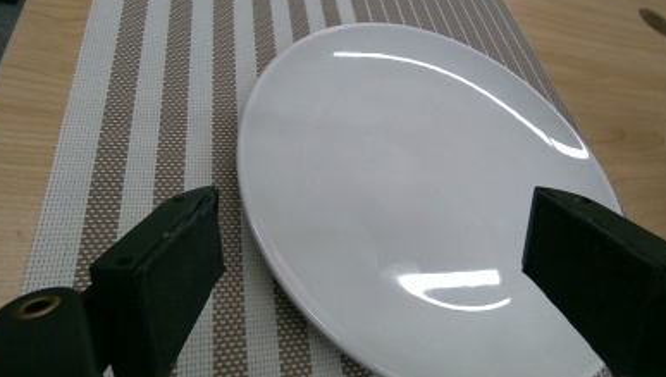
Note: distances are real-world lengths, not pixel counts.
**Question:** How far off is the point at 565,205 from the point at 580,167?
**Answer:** About 0.163 m, straight-line.

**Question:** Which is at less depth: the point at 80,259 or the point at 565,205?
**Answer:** The point at 565,205 sits closer.

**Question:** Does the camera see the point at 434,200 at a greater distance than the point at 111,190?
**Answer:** Yes

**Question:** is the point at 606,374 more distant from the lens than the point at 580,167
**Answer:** No

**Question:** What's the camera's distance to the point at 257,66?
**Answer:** Depth: 0.200 m.

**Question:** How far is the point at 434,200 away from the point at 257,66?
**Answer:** It comes to 0.117 m.

